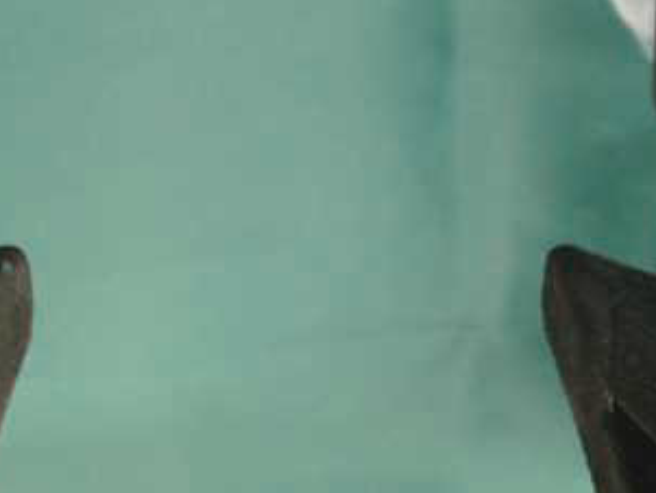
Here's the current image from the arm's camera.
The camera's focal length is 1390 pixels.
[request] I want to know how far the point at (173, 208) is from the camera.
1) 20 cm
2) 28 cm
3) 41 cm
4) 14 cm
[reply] 3)
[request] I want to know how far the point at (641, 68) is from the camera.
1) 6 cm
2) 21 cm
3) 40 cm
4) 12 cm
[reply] 3)
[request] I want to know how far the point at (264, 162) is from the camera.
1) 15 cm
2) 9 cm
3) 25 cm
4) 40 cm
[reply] 4)
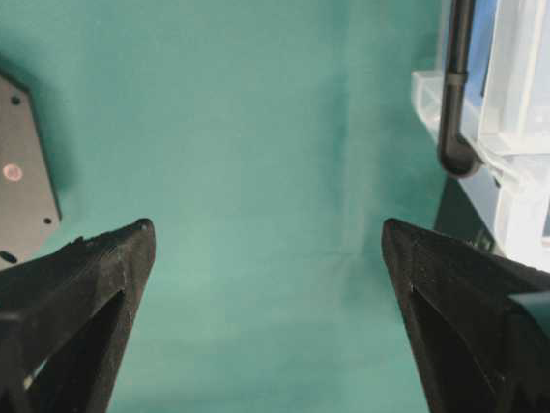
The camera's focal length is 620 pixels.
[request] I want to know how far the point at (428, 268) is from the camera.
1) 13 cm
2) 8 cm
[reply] 1)
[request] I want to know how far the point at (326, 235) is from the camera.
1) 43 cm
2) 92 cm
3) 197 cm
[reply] 1)
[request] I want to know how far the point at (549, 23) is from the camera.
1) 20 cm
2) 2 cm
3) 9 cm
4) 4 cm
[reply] 1)
